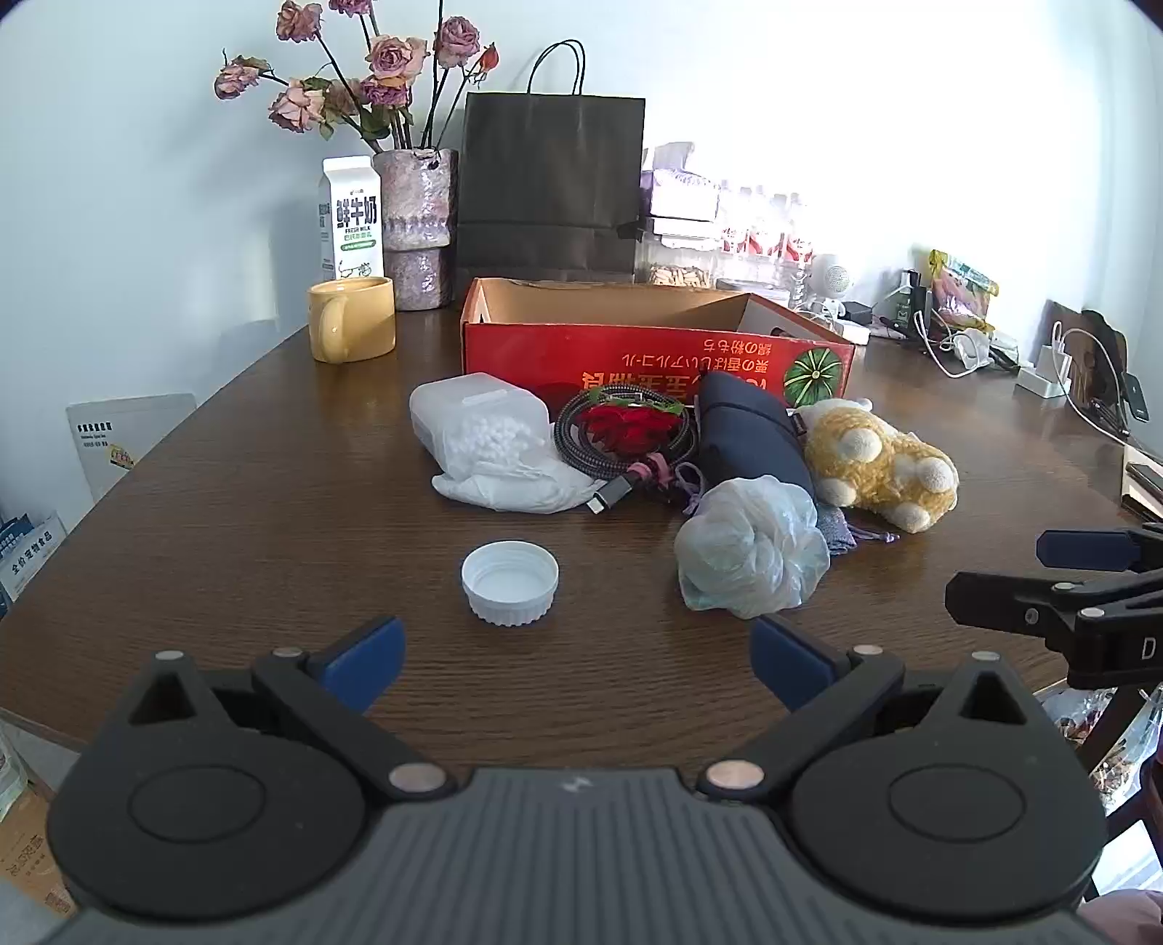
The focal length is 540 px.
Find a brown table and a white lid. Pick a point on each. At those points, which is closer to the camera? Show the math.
Brown table: at (255, 509), depth ≈ 28.3 cm
White lid: at (511, 573), depth ≈ 23.1 cm
Depths: 23.1 < 28.3
Answer: white lid
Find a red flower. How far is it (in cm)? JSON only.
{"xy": [629, 433], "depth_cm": 32.0}
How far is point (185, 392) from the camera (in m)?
0.863
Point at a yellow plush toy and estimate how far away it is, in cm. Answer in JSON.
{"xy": [876, 462], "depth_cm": 28.5}
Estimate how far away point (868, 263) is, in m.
0.861
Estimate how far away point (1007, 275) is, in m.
0.872
